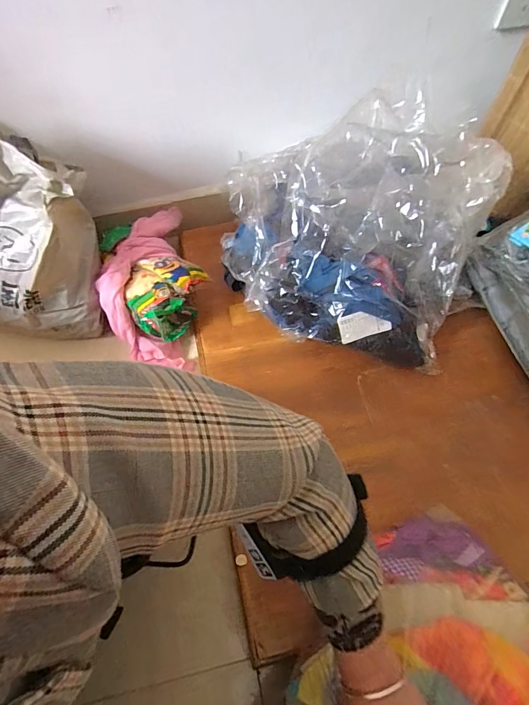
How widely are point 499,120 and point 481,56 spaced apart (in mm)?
121

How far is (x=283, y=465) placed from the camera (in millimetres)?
254

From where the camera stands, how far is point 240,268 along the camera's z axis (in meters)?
0.646

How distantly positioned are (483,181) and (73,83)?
0.651m

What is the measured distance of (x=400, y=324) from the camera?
606mm

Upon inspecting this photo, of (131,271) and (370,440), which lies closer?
(370,440)

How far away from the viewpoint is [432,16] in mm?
614

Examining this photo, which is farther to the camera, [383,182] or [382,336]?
[382,336]

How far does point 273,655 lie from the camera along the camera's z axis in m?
0.471

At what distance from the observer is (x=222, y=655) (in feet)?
1.651

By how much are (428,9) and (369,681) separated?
0.902 m

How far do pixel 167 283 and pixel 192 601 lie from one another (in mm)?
499

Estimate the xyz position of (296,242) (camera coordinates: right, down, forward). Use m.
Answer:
(0.048, -0.165, 0.559)

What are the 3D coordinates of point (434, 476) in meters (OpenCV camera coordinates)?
(0.260, 0.190, 0.569)

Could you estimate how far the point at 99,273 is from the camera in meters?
0.655

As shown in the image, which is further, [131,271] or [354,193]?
[131,271]

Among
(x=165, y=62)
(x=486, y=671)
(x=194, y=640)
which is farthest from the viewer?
(x=165, y=62)

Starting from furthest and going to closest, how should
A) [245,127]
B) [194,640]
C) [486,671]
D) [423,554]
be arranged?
1. [245,127]
2. [194,640]
3. [423,554]
4. [486,671]

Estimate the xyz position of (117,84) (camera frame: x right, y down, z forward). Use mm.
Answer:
(-251, -457, 634)

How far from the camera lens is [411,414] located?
624 mm

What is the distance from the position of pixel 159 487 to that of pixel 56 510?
0.064m

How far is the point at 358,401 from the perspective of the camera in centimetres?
63.3

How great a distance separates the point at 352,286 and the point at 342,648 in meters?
0.437
